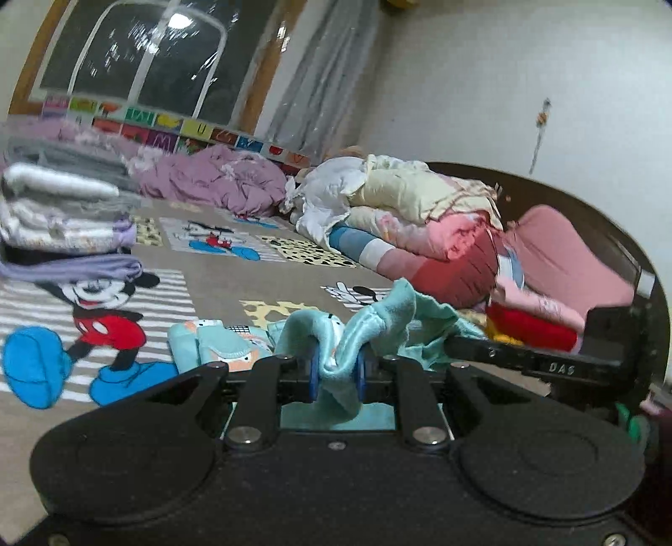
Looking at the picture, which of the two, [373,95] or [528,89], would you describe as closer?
[528,89]

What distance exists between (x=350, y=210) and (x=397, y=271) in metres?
0.351

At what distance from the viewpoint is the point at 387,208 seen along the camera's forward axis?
3.435ft

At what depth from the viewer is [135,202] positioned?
420 mm

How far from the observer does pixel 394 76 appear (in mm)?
1881

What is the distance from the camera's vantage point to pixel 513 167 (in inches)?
50.88

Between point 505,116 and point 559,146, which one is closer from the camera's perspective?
point 559,146

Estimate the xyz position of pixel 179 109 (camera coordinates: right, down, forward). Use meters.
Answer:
(-0.868, -0.887, 1.397)

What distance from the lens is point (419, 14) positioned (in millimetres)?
1717

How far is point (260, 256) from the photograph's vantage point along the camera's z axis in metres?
0.781

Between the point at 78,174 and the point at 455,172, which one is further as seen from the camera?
the point at 455,172

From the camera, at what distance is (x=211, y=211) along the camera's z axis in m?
1.225

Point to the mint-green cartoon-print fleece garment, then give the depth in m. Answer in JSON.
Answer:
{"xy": [369, 332], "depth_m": 0.126}

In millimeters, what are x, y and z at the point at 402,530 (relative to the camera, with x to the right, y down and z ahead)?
(10, 41, 36)

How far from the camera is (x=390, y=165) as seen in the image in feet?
3.967

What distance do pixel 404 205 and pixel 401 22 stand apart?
78.03 inches

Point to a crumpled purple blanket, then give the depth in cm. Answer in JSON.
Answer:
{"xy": [218, 184], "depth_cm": 140.1}

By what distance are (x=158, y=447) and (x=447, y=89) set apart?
2.022 metres

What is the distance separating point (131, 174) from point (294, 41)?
5.736ft
